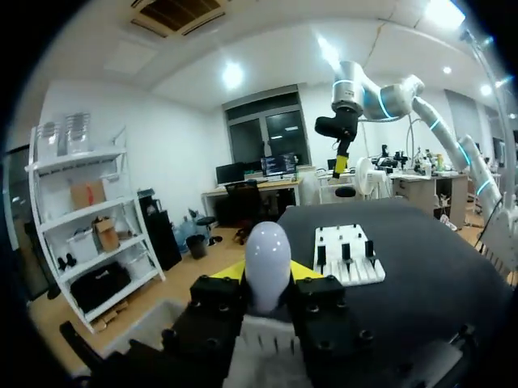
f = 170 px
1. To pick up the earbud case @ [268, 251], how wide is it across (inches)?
I'd estimate 0.9 inches.
